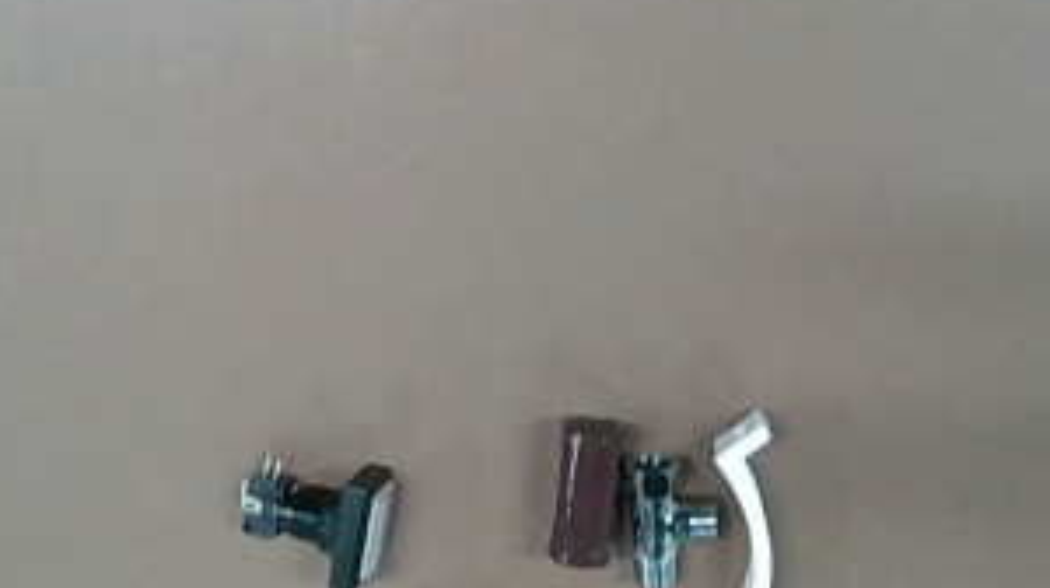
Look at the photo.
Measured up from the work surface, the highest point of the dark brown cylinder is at 2.6 cm.
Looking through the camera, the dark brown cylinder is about 58.2 cm away.
